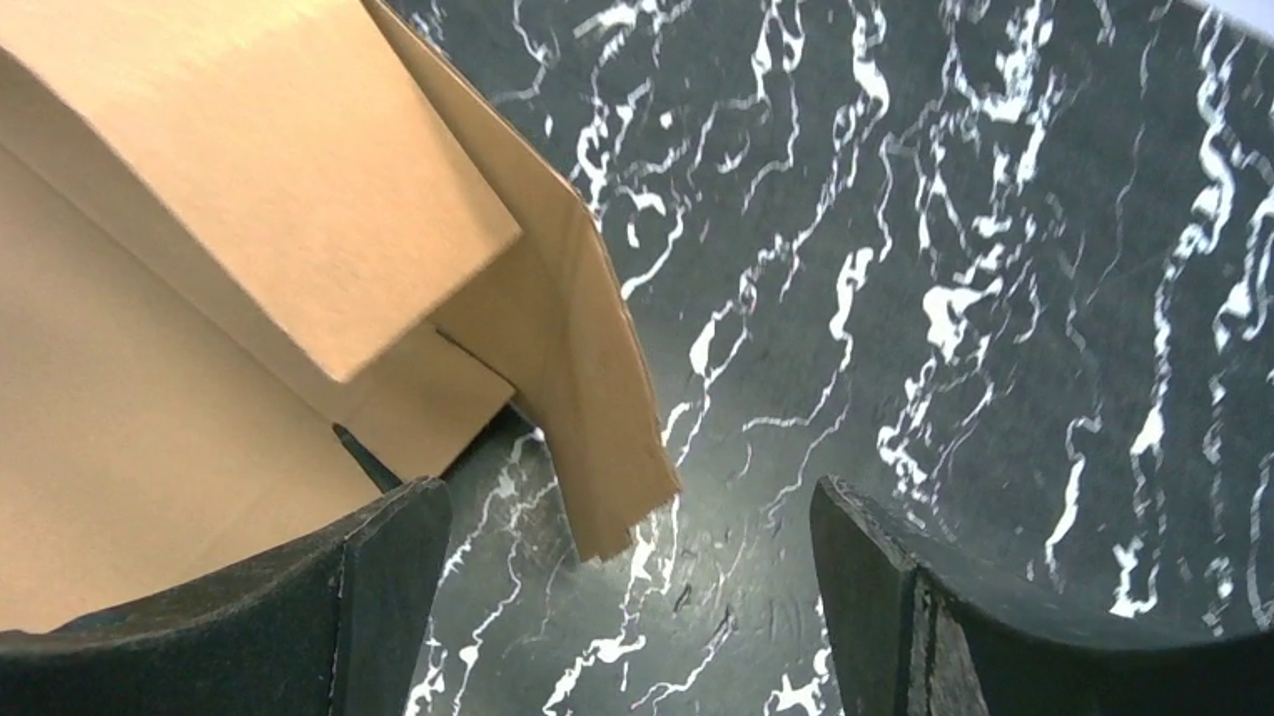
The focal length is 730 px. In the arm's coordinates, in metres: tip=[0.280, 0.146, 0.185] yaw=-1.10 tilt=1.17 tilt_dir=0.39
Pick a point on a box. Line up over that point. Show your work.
Box: pixel (276, 249)
Where the gripper would land: (576, 560)
Gap right in the image ~ -0.069 m
Gap up in the image ~ 0.042 m
Image right, in the arm's axes = (cos(yaw), sin(yaw)) = (cos(-1.10), sin(-1.10)) = (0.454, -0.891)
Image up, in the arm's axes = (-sin(yaw), cos(yaw)) = (0.891, 0.454)
Move = gap right * image right + gap up * image up = -0.069 * (0.454, -0.891) + 0.042 * (0.891, 0.454) = (0.006, 0.081) m
New position = tip + move = (0.280, 0.146) + (0.006, 0.081) = (0.286, 0.227) m
Length of the move = sqrt(0.006**2 + 0.081**2) = 0.081 m
Lined up to begin with (within 0.02 m)? 0.081 >= 0.02, so no
